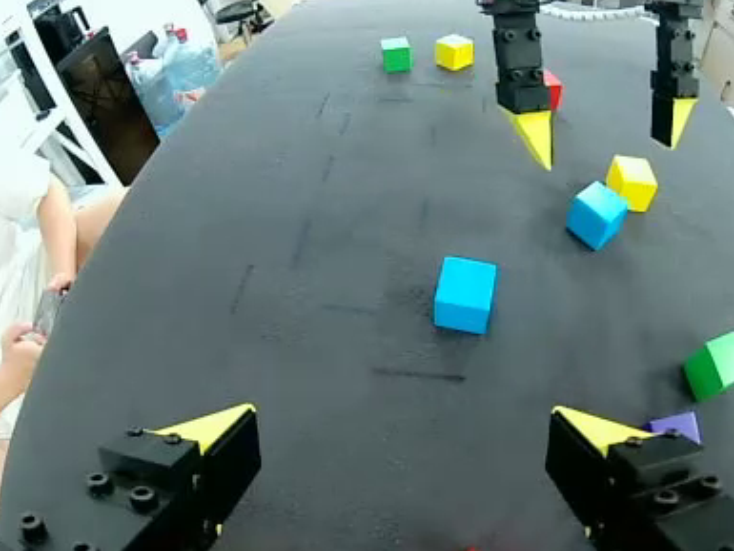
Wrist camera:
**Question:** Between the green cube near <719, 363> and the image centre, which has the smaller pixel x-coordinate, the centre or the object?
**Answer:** The centre.

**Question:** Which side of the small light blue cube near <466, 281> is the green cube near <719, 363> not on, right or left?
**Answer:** Left.

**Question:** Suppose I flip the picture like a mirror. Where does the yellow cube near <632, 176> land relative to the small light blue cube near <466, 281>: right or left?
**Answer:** Left.

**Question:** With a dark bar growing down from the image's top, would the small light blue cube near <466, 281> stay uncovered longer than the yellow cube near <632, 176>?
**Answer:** Yes.

